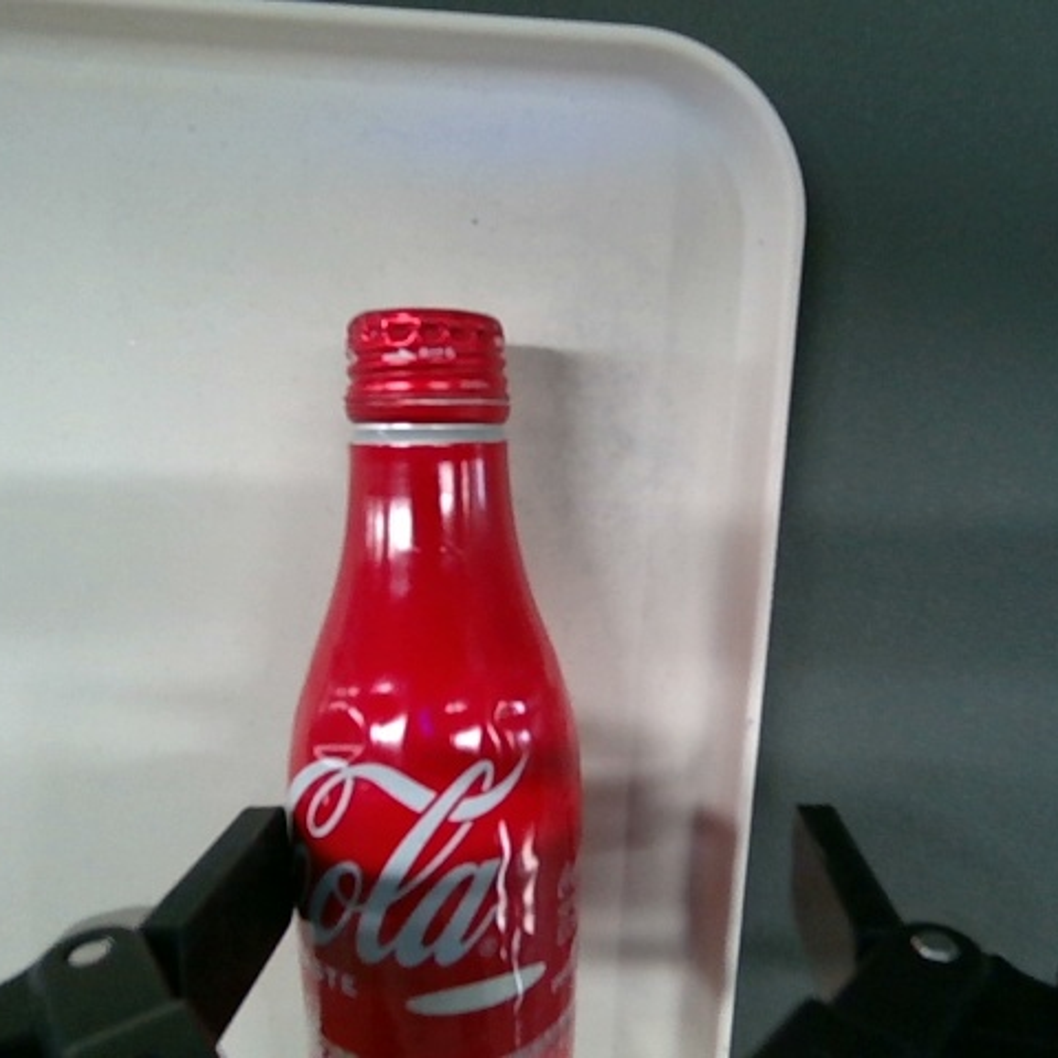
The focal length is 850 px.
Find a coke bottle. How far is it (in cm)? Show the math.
Location: (433, 748)
Opposite edges: (305, 683), (563, 683)
Apparent size = 563 - 305 = 258 px
Actual size ≈ 4.2 cm
Depth = focal length × actual size / apparent size = 850 × 4.2 / 258 = 13.8 cm
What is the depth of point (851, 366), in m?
0.180
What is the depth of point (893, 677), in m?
0.187
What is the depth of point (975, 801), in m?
0.190
